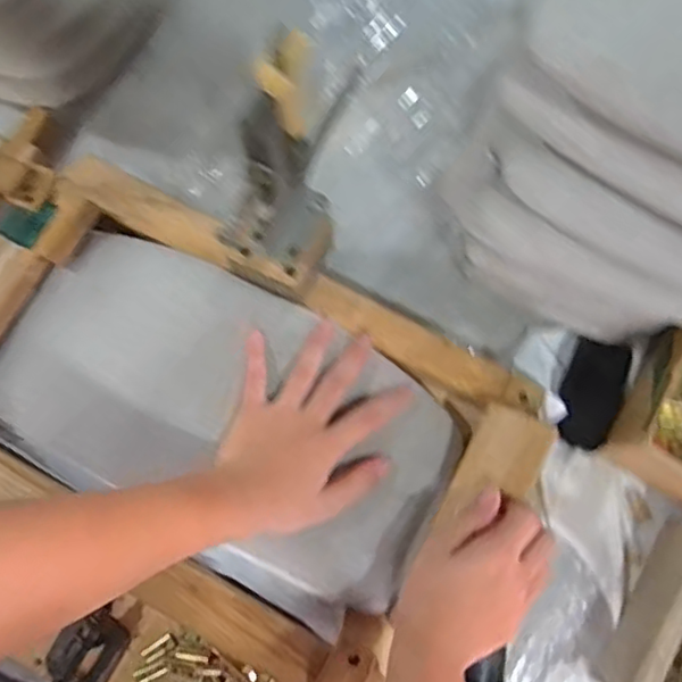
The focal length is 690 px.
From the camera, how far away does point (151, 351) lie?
60.3 cm

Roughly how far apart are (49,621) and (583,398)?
561mm

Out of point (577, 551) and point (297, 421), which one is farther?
point (577, 551)

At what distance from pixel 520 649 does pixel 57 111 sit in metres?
0.687

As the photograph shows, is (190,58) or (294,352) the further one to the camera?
(190,58)

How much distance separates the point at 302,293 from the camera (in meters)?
0.617

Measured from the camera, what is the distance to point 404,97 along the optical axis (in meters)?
0.736

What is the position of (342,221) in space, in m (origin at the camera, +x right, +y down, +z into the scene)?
(0.002, -0.123, 0.716)

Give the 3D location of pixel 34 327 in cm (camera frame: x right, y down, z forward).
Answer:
(-27.5, -1.2, 61.3)

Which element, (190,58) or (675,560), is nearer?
(675,560)

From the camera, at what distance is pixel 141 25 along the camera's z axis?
703 millimetres

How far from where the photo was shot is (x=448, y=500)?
1.869ft

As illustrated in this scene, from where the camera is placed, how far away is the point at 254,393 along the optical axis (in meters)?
0.572

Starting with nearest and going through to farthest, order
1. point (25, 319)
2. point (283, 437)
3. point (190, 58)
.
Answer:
1. point (283, 437)
2. point (25, 319)
3. point (190, 58)

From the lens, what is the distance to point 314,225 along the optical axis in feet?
1.911

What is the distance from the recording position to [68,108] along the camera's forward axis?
719 mm

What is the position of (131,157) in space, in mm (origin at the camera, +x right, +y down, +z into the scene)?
(-223, -195, 735)

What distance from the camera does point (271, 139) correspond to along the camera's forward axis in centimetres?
41.9

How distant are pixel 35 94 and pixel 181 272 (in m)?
0.249

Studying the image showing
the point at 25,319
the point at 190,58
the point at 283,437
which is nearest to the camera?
the point at 283,437

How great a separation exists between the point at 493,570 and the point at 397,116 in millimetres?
463

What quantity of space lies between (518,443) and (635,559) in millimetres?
185

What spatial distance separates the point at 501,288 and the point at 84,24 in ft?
1.479
